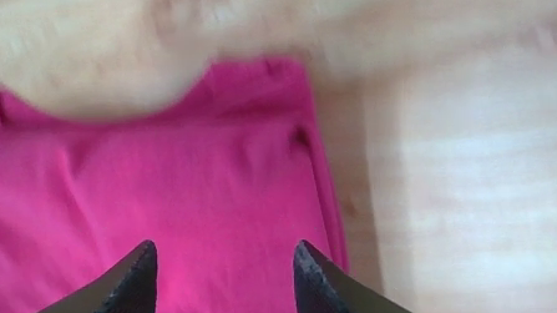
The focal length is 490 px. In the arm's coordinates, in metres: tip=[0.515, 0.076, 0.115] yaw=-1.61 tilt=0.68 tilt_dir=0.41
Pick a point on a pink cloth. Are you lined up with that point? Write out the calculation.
Pink cloth: at (39, 198)
Going straight down, the gripper lands at: (277, 198)
Offset right in the image: about -0.120 m
Offset up in the image: about -0.010 m
Image right, in the arm's axes = (cos(yaw), sin(yaw)) = (cos(-1.61), sin(-1.61)) = (-0.039, -0.999)
Image up, in the arm's axes = (-sin(yaw), cos(yaw)) = (0.999, -0.039)
Move = offset right * image right + offset up * image up = -0.120 * (-0.039, -0.999) + (-0.010) * (0.999, -0.039) = (-0.005, 0.120) m
Target = tip + move = (0.515, 0.076) + (-0.005, 0.120) = (0.510, 0.196) m
Distance to move = sqrt((-0.005)^2 + 0.120^2) = 0.120 m
Lined up (within 0.02 m)? 0.120 >= 0.02, so no
